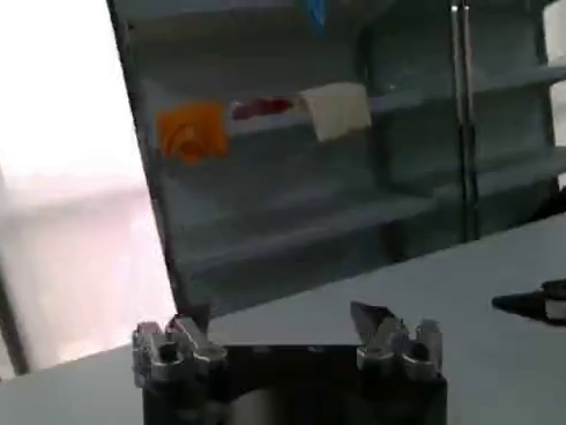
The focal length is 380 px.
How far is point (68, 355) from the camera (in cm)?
164.7
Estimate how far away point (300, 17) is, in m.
1.252
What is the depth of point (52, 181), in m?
1.523
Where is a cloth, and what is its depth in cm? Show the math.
Pixel: (335, 101)
Edge pixels: (330, 84), (346, 132)
Size in pixels = √((346 - 330)² + (132 - 84)²) = 51 px
Real size ≈ 15.4 cm
Distance from the camera = focal length × real size / size in pixels = 380 × 15.4 / 51 = 114.7 cm
